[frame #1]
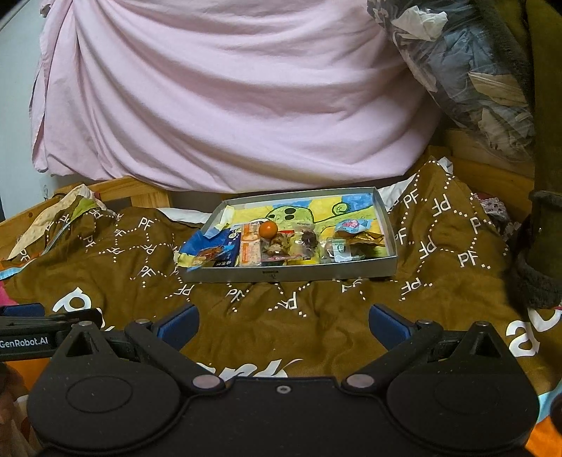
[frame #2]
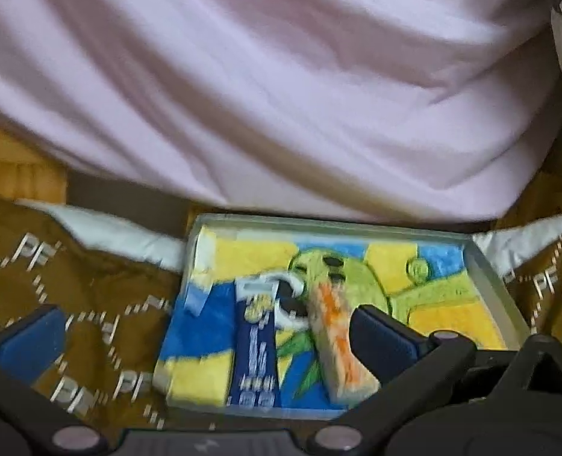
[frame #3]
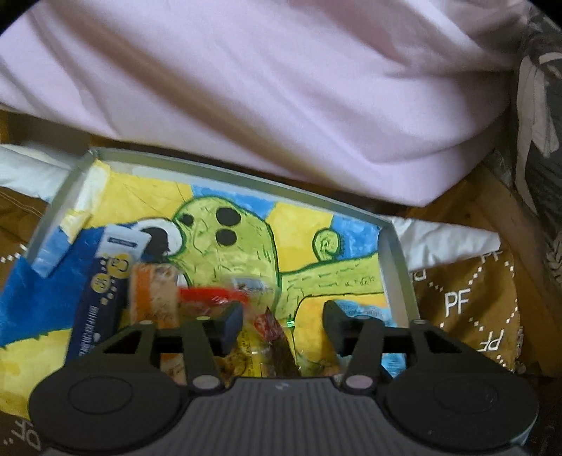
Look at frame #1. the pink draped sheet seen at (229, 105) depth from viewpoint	536 mm
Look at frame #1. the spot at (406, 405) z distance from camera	45 mm
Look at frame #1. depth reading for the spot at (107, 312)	328 mm
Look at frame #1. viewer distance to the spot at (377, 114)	536 mm
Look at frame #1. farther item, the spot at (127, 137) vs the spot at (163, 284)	the spot at (127, 137)
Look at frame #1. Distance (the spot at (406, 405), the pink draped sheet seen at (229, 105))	623 mm
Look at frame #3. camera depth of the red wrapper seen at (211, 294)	196 mm
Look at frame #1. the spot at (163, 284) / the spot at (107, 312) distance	120 mm
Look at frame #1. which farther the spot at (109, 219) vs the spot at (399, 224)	the spot at (109, 219)
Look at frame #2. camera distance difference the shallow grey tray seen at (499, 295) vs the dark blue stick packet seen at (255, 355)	93 mm
